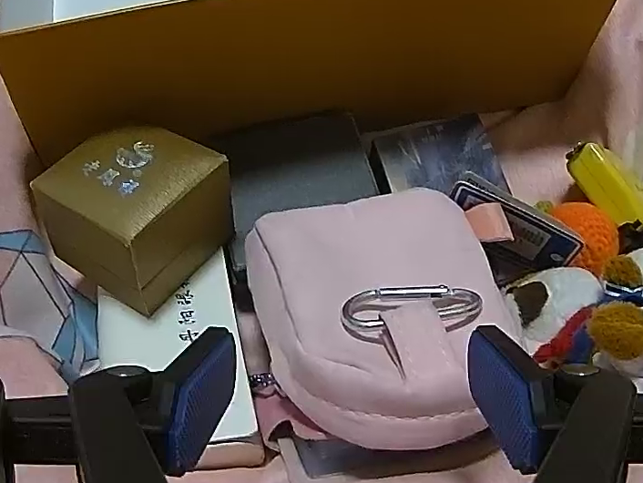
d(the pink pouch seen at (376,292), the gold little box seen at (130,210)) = 9 cm
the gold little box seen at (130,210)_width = 7 cm
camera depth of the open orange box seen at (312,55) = 29 cm
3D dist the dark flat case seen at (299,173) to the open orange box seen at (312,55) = 5 cm
